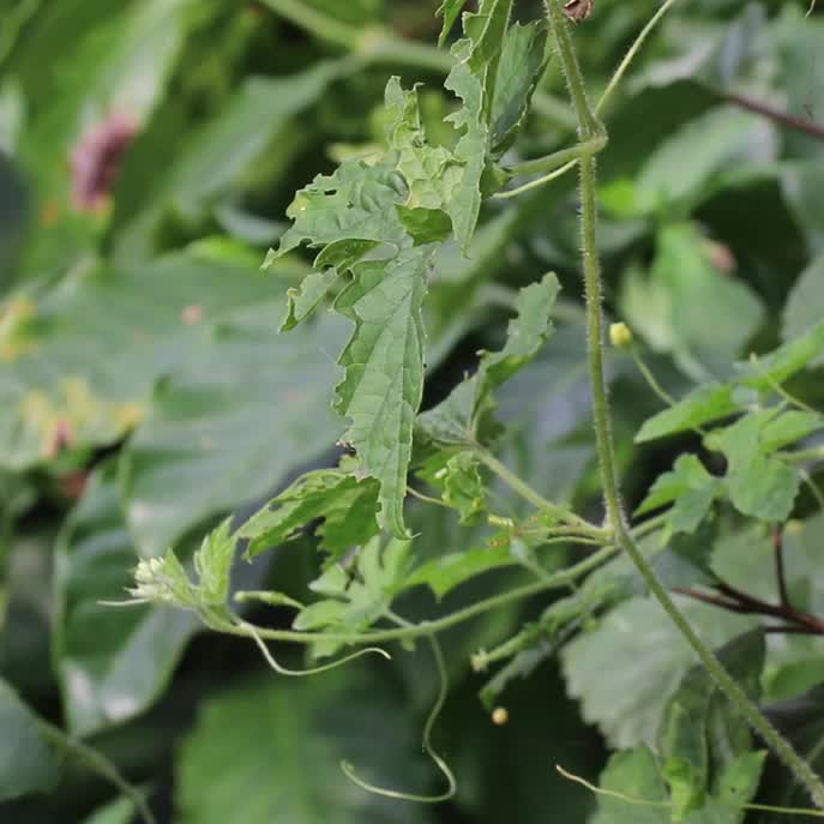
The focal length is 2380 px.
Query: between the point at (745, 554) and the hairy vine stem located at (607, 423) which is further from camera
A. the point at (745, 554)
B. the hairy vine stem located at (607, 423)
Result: A. the point at (745, 554)
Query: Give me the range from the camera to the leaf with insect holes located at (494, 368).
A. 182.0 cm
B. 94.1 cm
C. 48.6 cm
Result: C. 48.6 cm
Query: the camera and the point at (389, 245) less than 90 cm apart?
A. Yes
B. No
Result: A. Yes
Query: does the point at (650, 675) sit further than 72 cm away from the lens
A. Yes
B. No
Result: B. No
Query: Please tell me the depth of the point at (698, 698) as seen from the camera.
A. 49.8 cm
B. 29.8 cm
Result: A. 49.8 cm
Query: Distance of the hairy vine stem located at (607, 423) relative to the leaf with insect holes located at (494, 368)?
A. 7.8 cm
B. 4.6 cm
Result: B. 4.6 cm
